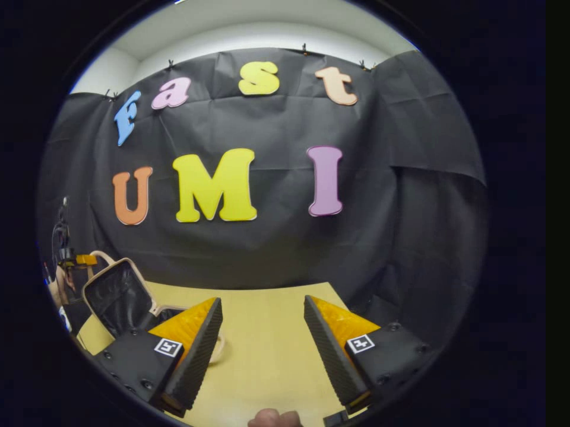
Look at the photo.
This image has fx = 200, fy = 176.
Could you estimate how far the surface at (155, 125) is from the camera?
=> 27.9 inches
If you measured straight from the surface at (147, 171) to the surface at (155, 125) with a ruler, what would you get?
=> 10.7 inches
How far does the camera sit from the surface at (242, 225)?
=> 31.7 inches
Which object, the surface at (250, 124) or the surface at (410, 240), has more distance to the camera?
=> the surface at (410, 240)
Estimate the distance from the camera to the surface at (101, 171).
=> 27.7 inches
